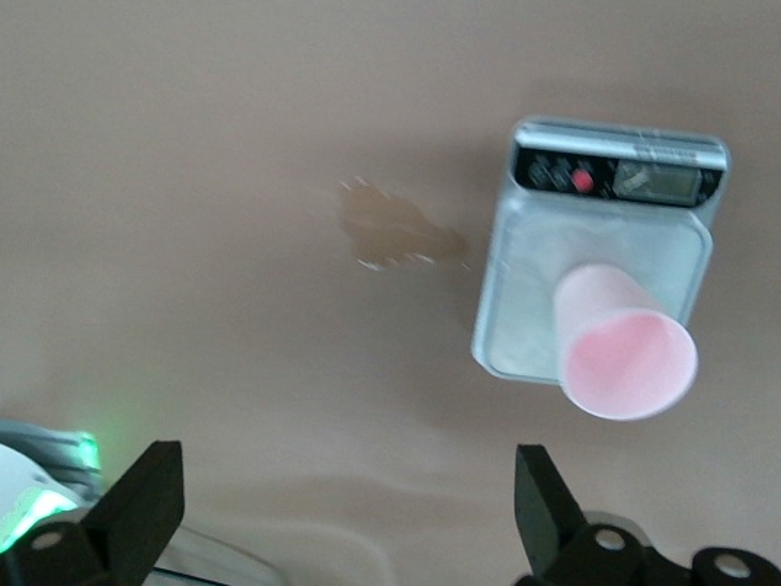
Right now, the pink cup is 0.245 m from the gripper tips.
